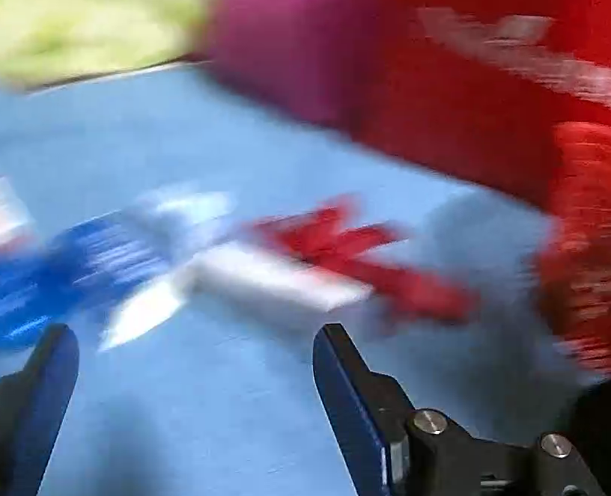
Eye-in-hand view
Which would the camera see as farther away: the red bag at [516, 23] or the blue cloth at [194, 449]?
The red bag is deeper.
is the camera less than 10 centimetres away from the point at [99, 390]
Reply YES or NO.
NO.
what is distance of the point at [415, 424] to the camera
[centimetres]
Roughly 8.4 centimetres.
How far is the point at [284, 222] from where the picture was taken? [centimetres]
Maybe 40.1 centimetres.
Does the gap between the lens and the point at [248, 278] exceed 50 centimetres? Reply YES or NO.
NO.
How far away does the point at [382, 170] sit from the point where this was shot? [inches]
Its depth is about 20.2 inches.
